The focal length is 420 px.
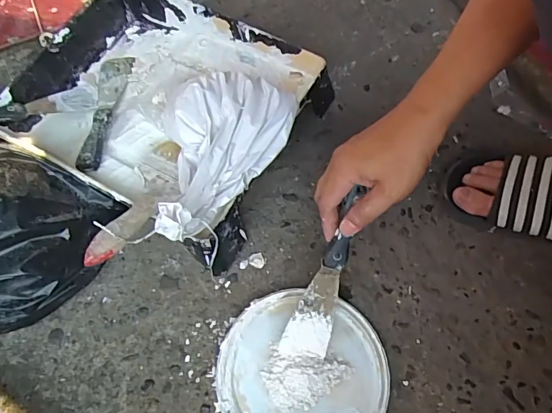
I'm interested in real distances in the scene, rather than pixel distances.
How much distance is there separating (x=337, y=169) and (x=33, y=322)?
15.19 inches

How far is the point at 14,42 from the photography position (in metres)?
0.642

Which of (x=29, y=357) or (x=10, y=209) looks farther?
(x=29, y=357)

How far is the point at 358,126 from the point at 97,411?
0.474 m

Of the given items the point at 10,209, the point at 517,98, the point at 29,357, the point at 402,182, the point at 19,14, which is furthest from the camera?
the point at 19,14

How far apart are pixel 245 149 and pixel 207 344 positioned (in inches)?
8.85

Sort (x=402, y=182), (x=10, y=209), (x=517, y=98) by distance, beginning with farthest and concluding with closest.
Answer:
(x=517, y=98) > (x=10, y=209) > (x=402, y=182)

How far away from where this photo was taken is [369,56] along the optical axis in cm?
64.0

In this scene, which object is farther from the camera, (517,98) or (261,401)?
(517,98)

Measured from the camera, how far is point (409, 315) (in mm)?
487

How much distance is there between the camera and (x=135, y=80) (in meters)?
0.620

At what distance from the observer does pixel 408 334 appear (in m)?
0.479

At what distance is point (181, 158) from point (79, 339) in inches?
9.45

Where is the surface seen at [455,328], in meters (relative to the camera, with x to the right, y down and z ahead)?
(0.203, 0.138, 0.481)

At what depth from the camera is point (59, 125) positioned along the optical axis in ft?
1.948

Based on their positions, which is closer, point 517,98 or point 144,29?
point 517,98

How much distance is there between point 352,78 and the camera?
62.3 centimetres

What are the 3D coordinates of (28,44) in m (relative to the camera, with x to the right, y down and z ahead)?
(-0.384, -0.252, 0.656)

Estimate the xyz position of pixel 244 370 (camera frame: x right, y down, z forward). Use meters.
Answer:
(-0.034, 0.179, 0.464)

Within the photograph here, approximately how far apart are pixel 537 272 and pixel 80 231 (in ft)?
1.741

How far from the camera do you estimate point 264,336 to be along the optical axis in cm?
47.7

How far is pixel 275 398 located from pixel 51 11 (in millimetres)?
651

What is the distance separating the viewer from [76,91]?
0.605 metres
